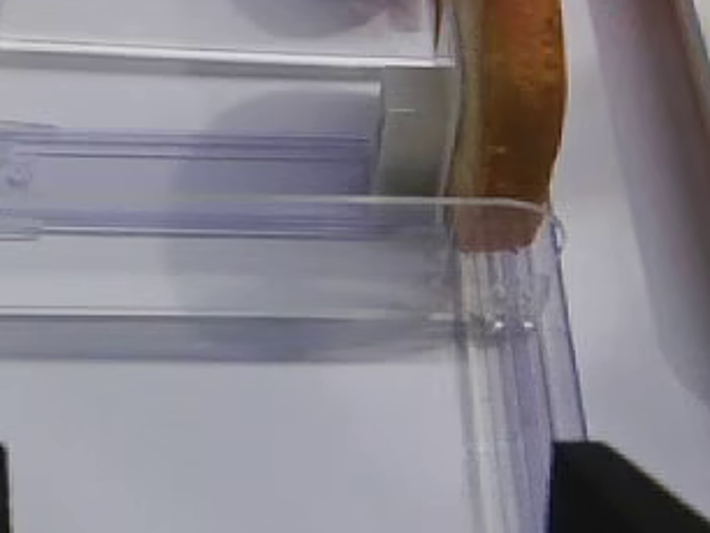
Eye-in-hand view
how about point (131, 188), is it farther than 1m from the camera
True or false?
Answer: False
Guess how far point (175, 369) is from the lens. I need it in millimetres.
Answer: 349mm or so.
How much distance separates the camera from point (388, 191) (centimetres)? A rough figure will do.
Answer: Looks like 36cm.
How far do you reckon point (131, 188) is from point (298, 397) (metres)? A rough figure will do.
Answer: Around 0.10m.
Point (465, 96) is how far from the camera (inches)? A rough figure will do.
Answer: Looks like 13in.
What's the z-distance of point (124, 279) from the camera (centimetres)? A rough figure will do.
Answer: Roughly 37cm.
